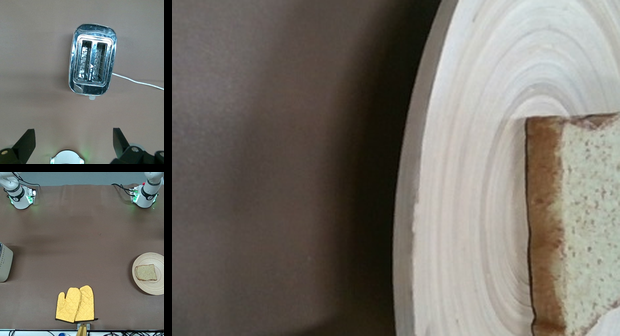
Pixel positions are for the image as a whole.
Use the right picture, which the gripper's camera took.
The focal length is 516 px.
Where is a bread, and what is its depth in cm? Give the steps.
Location: (604, 225)
Edges: (599, 115), (607, 311)
Apparent size = sqrt((607 - 599)^2 + (311 - 115)^2) = 196 px
Physical size ≈ 11.0 cm
Distance from the camera = focal length * physical size / apparent size = 516 * 11.0 / 196 = 29.0 cm
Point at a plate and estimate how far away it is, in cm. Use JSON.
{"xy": [464, 258], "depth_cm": 21.3}
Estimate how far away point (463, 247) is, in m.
0.21
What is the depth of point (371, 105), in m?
0.20
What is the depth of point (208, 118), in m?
0.15
